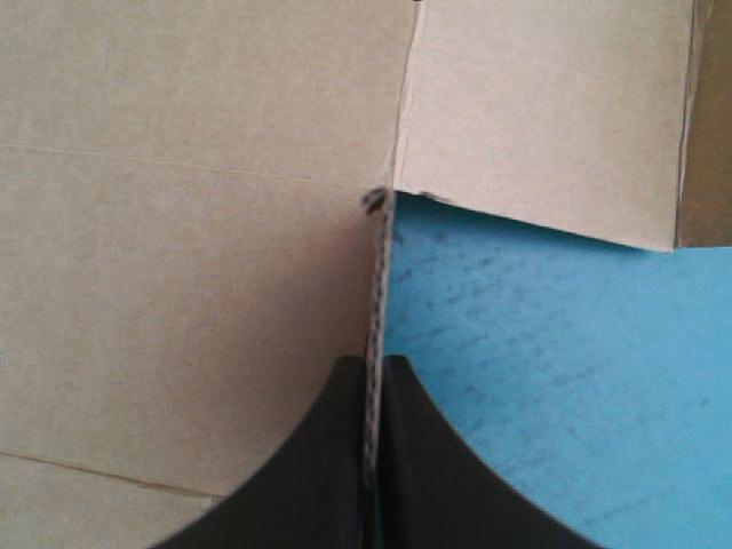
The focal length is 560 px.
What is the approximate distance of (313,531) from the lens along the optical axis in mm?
62

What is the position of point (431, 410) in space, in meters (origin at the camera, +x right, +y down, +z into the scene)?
(0.011, 0.027, 0.095)

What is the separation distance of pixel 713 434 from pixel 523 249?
0.301 ft

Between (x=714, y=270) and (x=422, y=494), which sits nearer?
(x=422, y=494)

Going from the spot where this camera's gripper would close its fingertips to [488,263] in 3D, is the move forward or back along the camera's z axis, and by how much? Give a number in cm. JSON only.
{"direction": "forward", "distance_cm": 8.0}

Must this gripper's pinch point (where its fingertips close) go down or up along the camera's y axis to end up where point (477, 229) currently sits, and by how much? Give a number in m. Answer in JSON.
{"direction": "up", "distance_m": 0.039}

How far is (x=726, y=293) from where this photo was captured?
0.203m

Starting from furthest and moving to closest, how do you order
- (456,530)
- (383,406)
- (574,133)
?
(574,133)
(383,406)
(456,530)

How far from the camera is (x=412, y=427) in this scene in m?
0.089

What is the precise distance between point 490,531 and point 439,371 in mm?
139

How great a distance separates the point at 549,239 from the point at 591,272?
0.062 feet

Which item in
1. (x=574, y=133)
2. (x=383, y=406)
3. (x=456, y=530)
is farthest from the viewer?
(x=574, y=133)

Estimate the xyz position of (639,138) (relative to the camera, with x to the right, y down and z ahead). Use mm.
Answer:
(96, -38, 200)

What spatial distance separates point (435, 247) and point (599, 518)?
10.9 cm

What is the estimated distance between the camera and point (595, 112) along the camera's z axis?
7.87 inches

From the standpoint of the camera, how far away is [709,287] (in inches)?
7.98

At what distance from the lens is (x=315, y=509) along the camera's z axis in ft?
0.219

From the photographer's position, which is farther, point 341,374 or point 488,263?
point 488,263

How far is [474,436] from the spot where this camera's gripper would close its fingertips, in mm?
91

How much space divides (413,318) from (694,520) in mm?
119

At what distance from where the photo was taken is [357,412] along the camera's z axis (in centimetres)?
9.5

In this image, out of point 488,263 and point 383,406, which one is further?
point 488,263

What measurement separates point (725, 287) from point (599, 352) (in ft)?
0.166

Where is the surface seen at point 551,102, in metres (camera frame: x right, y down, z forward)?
(0.066, -0.051, 0.200)

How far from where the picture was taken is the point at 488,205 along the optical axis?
0.198 metres

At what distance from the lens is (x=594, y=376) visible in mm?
201

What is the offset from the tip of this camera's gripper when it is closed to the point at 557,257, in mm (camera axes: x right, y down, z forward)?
(68, -29, 81)
